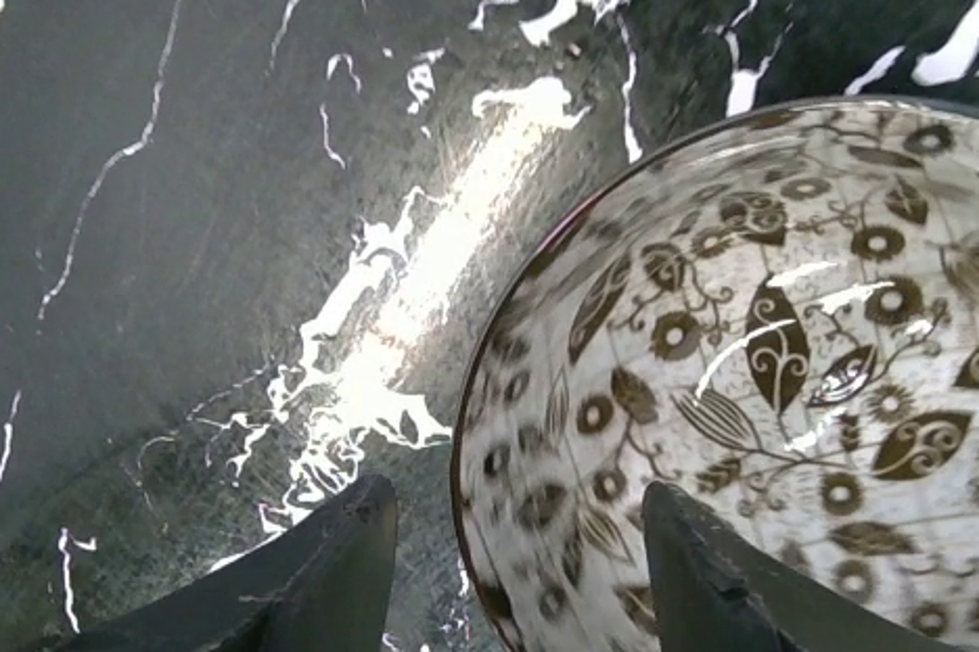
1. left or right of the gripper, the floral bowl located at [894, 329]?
My answer: right.
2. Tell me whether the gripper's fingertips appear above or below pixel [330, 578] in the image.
The gripper's fingertips appear above pixel [330, 578] in the image.
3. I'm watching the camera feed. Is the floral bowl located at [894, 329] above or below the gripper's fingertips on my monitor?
The floral bowl located at [894, 329] appears above the gripper's fingertips in the shot.
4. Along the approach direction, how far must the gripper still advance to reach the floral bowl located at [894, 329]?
0.031 m or so.
